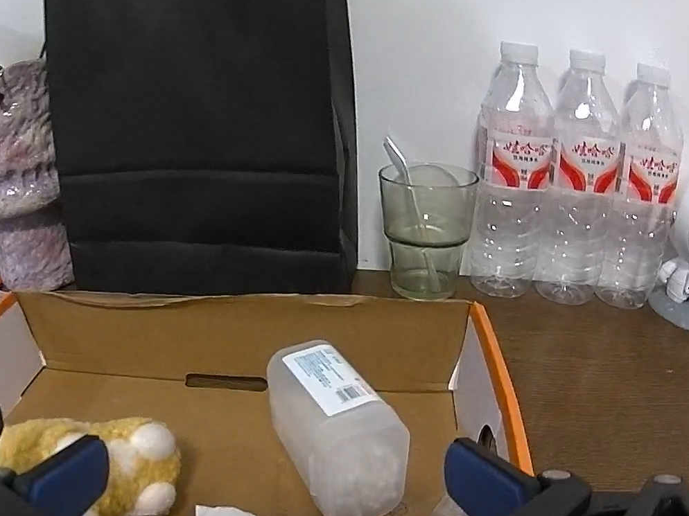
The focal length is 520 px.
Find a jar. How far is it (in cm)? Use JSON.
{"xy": [336, 437], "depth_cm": 22.3}
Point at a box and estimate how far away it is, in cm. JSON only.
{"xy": [249, 319], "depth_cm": 32.5}
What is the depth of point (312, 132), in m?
0.342
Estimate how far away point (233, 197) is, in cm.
39.0
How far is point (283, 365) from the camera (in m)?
0.266
